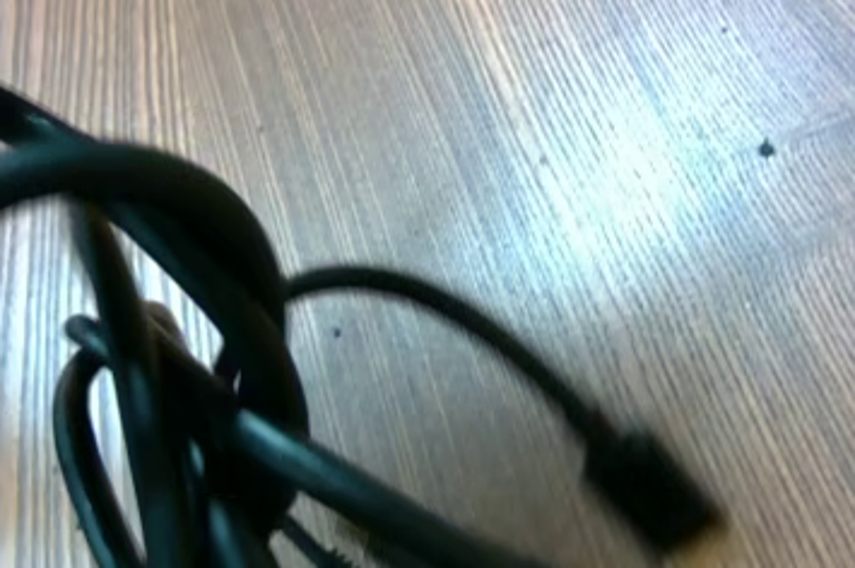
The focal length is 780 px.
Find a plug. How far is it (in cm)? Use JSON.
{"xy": [634, 472], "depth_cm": 22.1}
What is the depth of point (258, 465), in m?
0.09
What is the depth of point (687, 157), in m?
0.25
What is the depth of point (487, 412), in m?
0.24
